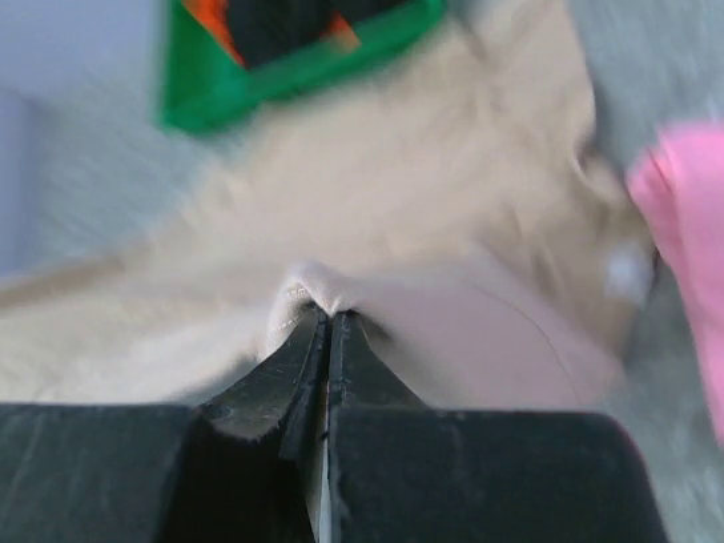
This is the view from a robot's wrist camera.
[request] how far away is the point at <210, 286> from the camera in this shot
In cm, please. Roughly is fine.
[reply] About 62 cm.
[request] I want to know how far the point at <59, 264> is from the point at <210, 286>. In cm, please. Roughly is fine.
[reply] About 33 cm, straight-line.
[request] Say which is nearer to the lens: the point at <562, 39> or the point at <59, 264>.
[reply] The point at <562, 39> is nearer the lens.
